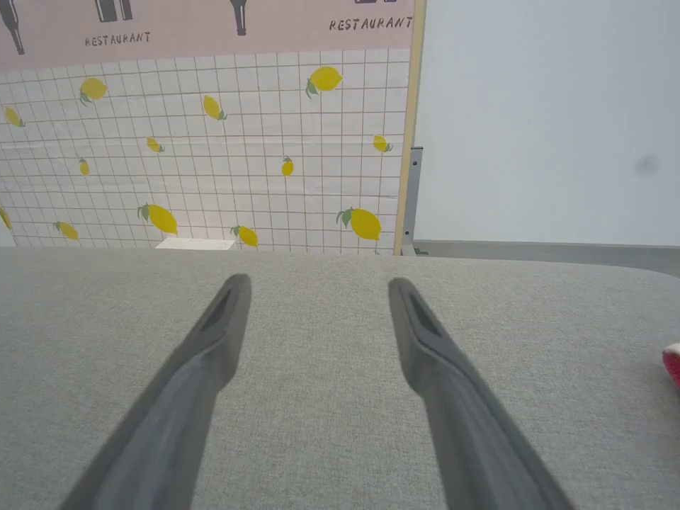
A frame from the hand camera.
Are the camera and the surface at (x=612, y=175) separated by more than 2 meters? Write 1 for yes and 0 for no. 0
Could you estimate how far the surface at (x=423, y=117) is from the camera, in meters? Close to 0.978 meters.
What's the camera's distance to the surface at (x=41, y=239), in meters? I'd estimate 1.059 meters.
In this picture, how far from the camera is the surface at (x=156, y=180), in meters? Looks like 0.934 meters.
